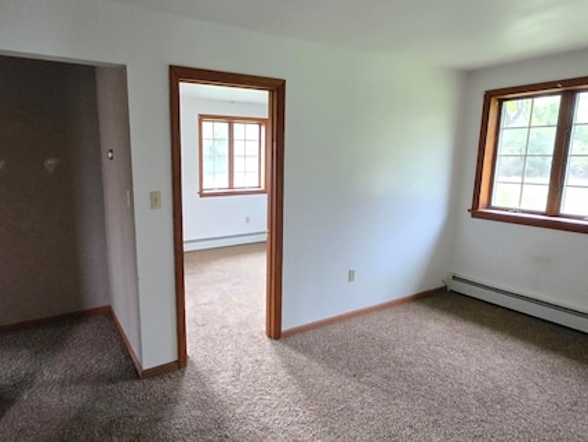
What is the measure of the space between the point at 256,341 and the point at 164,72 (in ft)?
6.77

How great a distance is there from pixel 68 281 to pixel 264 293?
6.32ft

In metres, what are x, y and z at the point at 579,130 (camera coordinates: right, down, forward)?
(2.34, -0.75, 3.38)

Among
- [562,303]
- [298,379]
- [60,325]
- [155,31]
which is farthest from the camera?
[562,303]

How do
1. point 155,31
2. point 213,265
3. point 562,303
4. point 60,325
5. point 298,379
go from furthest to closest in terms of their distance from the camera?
point 213,265, point 562,303, point 60,325, point 298,379, point 155,31

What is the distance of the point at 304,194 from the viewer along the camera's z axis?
9.51 ft

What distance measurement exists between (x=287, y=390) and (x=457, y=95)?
3.20 m

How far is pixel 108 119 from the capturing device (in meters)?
2.49

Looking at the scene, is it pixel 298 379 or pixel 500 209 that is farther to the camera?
pixel 500 209

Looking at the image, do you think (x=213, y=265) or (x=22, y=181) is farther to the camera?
(x=213, y=265)

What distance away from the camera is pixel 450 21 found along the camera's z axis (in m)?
2.40

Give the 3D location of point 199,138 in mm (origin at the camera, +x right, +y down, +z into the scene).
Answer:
(-1492, -1270, 5531)

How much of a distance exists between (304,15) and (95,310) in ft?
9.75

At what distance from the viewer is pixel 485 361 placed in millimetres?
2828

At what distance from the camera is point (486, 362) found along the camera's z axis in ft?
9.22

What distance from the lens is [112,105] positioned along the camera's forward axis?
7.62ft

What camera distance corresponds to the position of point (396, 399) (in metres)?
2.31

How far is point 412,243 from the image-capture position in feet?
12.4

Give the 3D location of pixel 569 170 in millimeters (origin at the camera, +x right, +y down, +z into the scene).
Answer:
(2319, -428, 3451)

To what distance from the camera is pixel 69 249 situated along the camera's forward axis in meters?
3.01

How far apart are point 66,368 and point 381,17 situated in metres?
3.05

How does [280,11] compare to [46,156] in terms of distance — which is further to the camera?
[46,156]

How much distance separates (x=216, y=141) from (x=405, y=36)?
12.4ft
